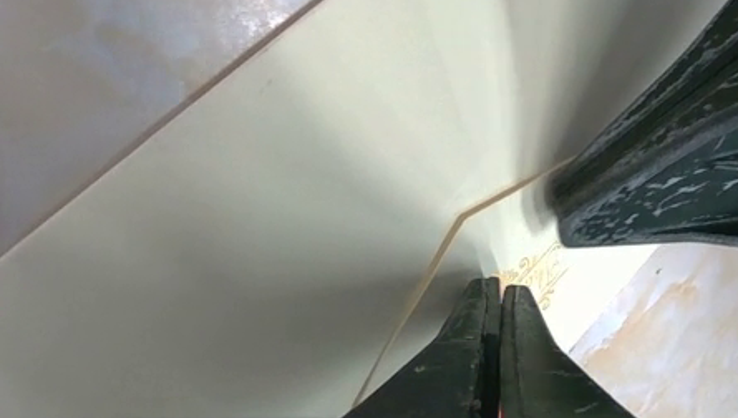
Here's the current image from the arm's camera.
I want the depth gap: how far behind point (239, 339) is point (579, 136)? Approximately 0.030 m.
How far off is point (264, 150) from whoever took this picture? Approximately 0.114 m.
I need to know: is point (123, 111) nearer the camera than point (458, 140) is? Yes.
